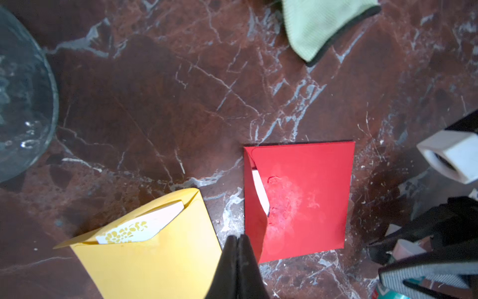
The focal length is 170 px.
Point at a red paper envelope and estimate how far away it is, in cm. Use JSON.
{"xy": [306, 172], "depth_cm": 15.9}
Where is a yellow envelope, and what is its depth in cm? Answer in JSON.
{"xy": [166, 266], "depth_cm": 15.1}
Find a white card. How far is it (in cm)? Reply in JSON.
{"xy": [138, 229], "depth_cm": 14.0}
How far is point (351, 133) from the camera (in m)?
0.163
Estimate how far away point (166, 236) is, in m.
0.145
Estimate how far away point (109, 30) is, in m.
0.118
